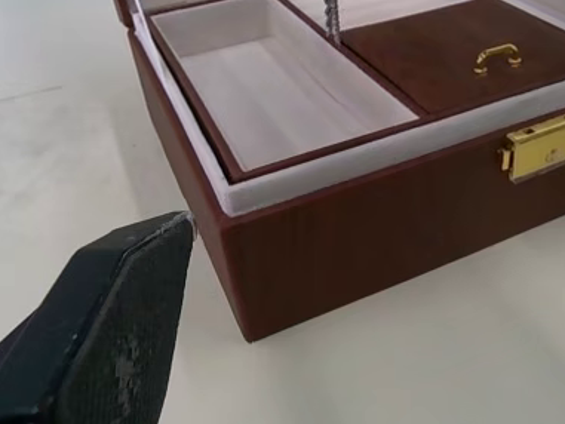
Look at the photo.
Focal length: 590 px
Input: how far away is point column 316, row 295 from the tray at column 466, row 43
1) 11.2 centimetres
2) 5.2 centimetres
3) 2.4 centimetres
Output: 1
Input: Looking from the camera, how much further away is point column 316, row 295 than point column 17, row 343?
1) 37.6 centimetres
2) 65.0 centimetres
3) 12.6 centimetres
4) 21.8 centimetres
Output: 3
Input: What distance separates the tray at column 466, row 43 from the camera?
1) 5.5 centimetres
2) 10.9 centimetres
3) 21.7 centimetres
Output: 3
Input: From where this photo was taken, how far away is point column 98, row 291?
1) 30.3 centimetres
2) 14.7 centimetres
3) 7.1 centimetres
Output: 3
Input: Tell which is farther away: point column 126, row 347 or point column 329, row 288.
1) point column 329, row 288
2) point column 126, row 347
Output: 1
